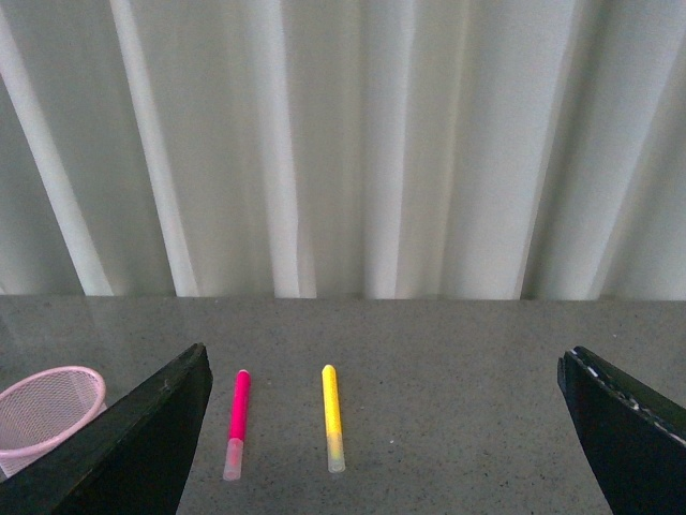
Please tell me the depth of the pink pen @ [238, 422] as seen from the camera. I need it in m.
0.430

Tell me the distance between the camera and the surface at [69, 452]. I need it in m.
0.066

Let me know the depth of the surface at [172, 216]. I need it in m.
0.579

The surface at [639, 453] — depth? I need it in m.
0.076

The surface at [188, 218] is how far from the camera? I need it in m.
0.587

Find which of the surface at [445, 290] and the surface at [661, 47] lies farther from the camera.
surface at [445, 290]

